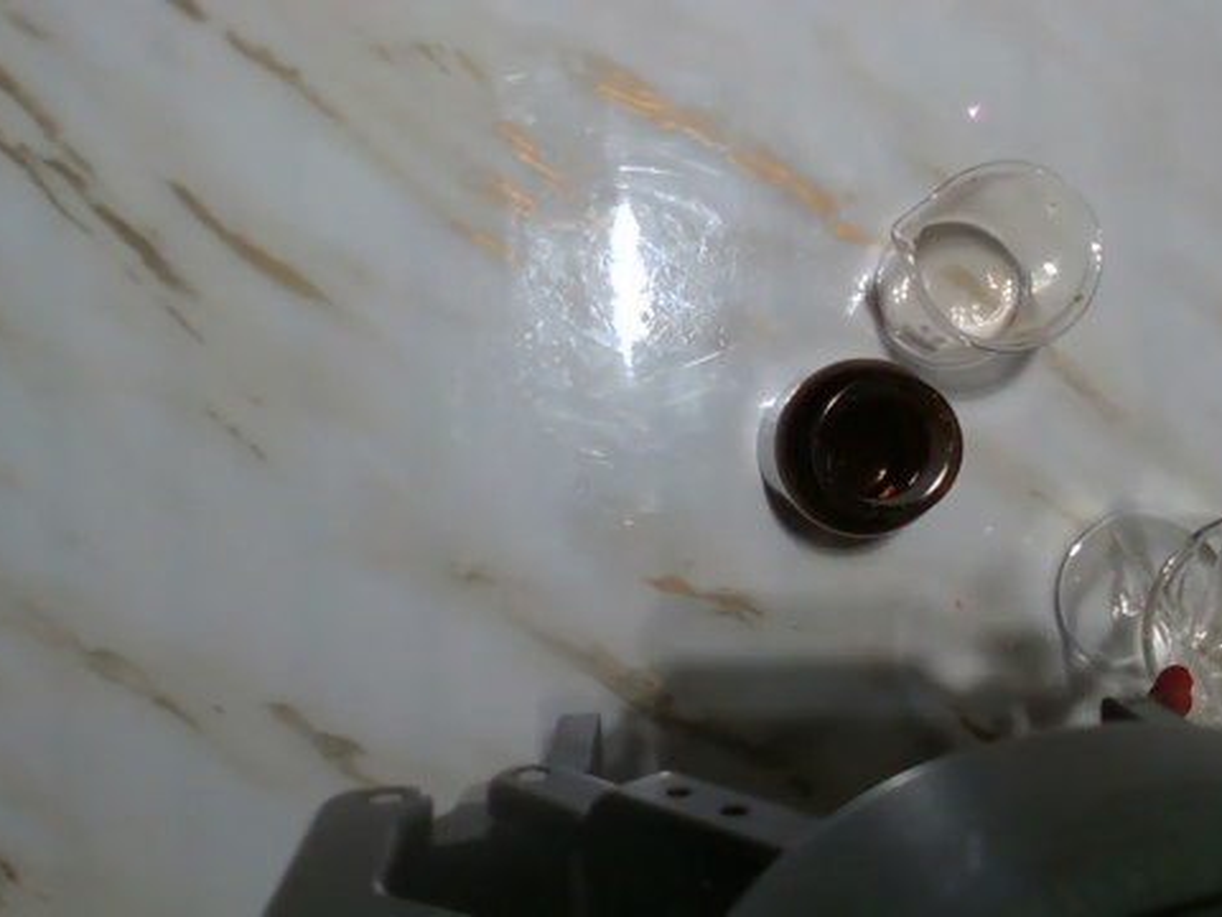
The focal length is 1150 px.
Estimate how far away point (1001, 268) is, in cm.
42.4
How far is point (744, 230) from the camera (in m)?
0.426
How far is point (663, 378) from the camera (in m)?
0.427
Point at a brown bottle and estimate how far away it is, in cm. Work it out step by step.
Location: (864, 431)
Edge pixels: (799, 385), (925, 511)
Apparent span = √((925 − 799)² + (511 − 385)²) = 178 px
Actual span ≈ 5.5 cm
Depth = focal length × actual span ÷ apparent span = 1150 × 5.5 ÷ 178 = 35.5 cm
